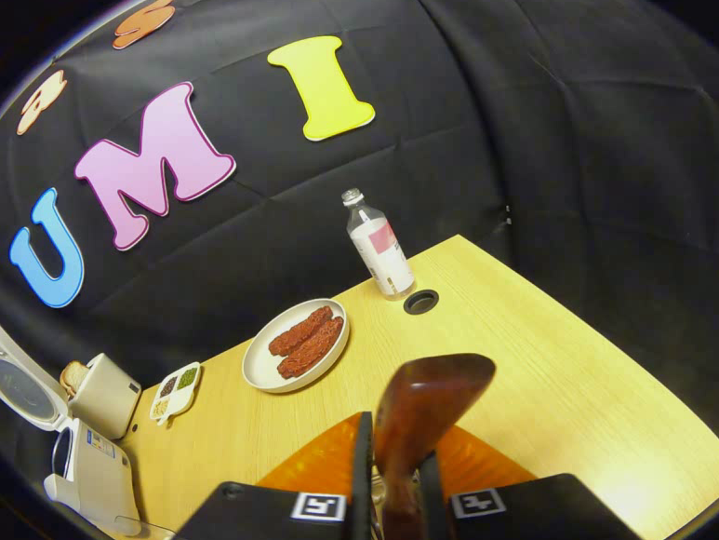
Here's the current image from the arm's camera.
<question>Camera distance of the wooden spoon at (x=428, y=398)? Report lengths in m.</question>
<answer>0.074 metres</answer>
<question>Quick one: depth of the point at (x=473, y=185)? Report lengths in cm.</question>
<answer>71.9 centimetres</answer>
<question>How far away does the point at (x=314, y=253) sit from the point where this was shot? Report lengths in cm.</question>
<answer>65.7 centimetres</answer>
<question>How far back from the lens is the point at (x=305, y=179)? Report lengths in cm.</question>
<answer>60.0 centimetres</answer>
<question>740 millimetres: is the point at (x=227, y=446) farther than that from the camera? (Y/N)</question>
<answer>N</answer>
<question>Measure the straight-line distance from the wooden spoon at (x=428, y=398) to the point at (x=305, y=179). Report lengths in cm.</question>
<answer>60.2 centimetres</answer>
